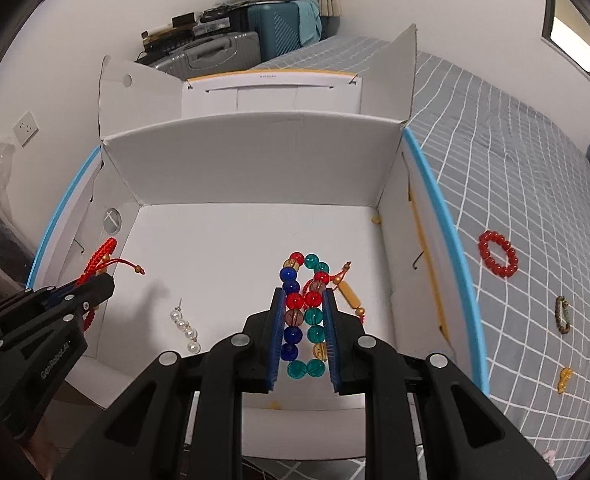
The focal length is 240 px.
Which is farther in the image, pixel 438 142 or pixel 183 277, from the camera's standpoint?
pixel 438 142

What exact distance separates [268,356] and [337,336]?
0.027m

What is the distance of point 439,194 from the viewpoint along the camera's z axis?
136 millimetres

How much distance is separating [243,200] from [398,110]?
0.674 ft

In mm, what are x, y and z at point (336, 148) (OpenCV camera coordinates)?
(39, -87, 212)

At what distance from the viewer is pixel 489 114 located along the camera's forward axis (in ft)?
1.666

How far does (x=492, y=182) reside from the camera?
32.3cm

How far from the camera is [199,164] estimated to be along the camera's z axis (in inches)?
9.21

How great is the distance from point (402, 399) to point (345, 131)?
20.5 centimetres

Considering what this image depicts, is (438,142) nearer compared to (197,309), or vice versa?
(197,309)

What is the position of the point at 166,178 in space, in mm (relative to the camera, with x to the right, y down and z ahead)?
(-156, -74, 249)

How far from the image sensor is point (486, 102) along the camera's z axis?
1.768 ft

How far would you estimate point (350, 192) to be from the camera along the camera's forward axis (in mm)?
262

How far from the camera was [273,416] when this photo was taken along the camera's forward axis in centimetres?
16.1

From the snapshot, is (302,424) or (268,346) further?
(302,424)

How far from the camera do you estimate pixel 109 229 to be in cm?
22.7

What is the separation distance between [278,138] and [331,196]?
96 mm

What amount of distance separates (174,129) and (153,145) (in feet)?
0.118

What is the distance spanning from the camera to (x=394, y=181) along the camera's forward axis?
0.709 ft

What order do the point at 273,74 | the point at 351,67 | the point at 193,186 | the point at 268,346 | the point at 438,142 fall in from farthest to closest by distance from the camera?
1. the point at 351,67
2. the point at 438,142
3. the point at 273,74
4. the point at 193,186
5. the point at 268,346

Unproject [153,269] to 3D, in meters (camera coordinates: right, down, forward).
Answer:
(-0.166, 0.034, 0.240)

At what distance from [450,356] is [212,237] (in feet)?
0.833

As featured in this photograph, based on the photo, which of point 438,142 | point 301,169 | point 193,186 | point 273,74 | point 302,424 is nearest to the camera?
point 302,424
